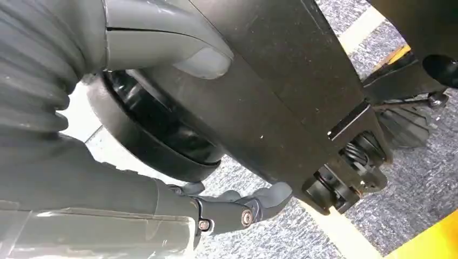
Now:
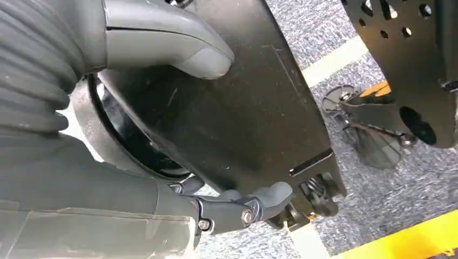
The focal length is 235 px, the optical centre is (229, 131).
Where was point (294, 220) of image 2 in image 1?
[342, 199]
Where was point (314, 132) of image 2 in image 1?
[346, 79]
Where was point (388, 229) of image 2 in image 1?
[440, 212]
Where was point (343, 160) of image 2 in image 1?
hidden
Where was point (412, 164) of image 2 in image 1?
[443, 137]
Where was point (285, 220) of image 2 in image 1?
[330, 205]
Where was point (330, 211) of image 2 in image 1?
[379, 180]
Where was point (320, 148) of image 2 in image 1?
[356, 99]
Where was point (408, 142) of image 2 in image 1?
[438, 102]
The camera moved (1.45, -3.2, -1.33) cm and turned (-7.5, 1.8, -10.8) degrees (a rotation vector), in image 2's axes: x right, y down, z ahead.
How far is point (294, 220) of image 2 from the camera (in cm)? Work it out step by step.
In image 1: (342, 199)
Lens distortion: small
Corrected for the turn = (342, 199) rotated by (7.5, -1.8, 10.8) degrees = (318, 184)
Disparity in y = 184 − 220 = -36 px
Pixels from centre = 184 − 131 = 53 px
Depth = (focal length × move down − pixels from centre × move ahead) ÷ disparity = (235 × (-3.2) − 53 × (-1.33)) ÷ (-36) = (-752 − (-70.49)) ÷ (-36) = -681.51 ÷ (-36) = 18.9 cm
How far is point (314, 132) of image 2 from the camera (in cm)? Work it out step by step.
In image 1: (346, 79)
Lens distortion: small
Corrected for the turn = (346, 79) rotated by (7.5, -1.8, 10.8) degrees = (351, 70)
Disparity in y = 70 − 132 = -62 px
Pixels from centre = 70 − 131 = -61 px
Depth = (focal length × move down − pixels from centre × move ahead) ÷ disparity = (235 × (-3.2) − (-61) × (-1.33)) ÷ (-62) = (-752 − 81.13) ÷ (-62) = -833.13 ÷ (-62) = 13.4 cm
